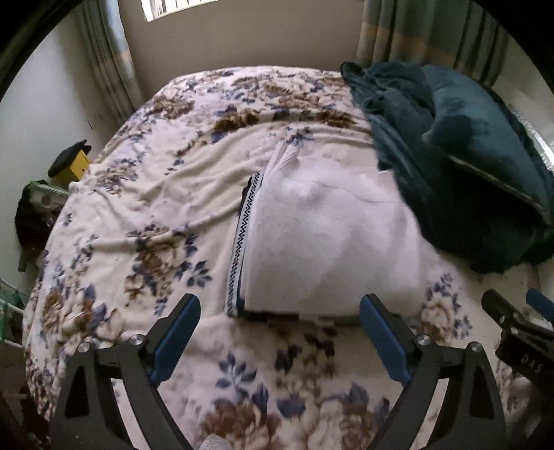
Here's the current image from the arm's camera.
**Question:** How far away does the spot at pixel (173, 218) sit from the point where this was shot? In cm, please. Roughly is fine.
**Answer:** 42 centimetres.

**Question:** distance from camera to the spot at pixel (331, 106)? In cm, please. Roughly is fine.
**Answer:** 63 centimetres.

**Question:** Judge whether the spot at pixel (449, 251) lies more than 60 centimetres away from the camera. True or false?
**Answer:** False.

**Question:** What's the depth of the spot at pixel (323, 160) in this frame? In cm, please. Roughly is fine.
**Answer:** 32 centimetres.

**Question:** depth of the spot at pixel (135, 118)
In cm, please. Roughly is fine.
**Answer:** 75 centimetres.

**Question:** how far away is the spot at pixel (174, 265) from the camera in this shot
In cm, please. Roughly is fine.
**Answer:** 37 centimetres.

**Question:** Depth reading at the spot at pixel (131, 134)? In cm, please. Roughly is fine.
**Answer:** 64 centimetres.

